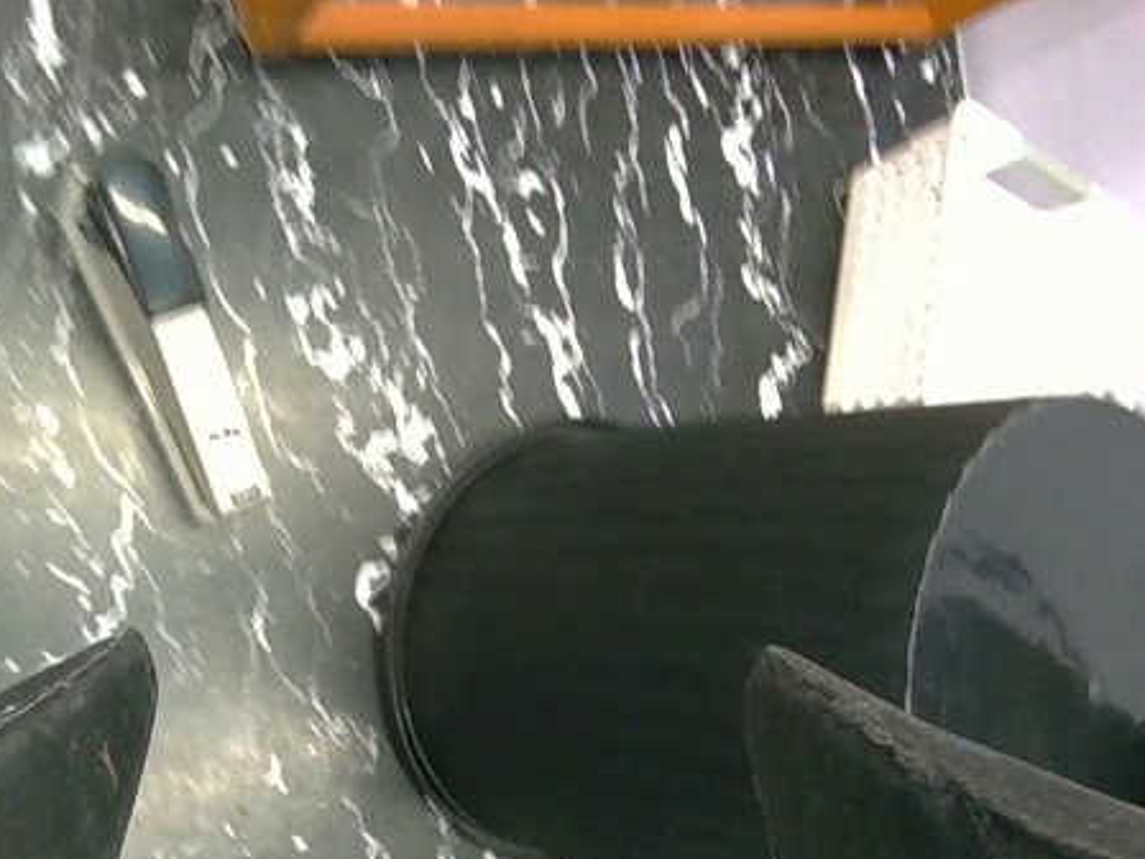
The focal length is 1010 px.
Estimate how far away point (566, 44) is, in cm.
54.6
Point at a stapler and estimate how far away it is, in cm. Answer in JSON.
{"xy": [121, 221], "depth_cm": 37.2}
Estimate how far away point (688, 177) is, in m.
0.587
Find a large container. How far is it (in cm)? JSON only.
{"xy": [1013, 566], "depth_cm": 28.4}
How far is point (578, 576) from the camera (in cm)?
38.3
